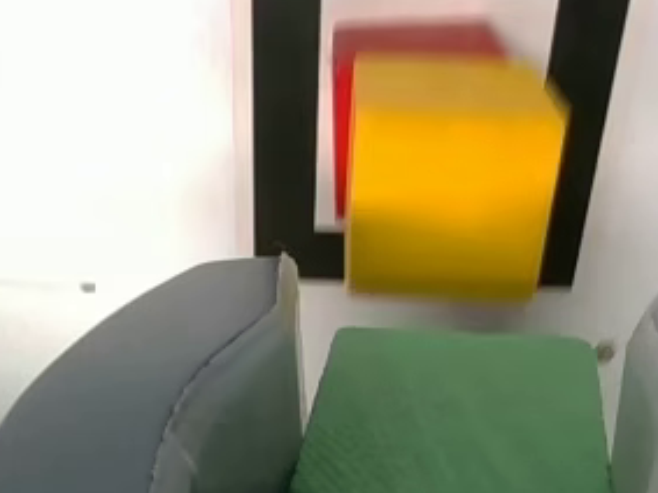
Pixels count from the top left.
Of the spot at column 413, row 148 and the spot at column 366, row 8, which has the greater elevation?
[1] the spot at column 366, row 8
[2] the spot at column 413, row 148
2
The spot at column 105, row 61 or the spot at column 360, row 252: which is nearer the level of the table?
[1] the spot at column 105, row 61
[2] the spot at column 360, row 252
1
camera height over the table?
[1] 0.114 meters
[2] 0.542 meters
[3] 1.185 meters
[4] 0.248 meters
4
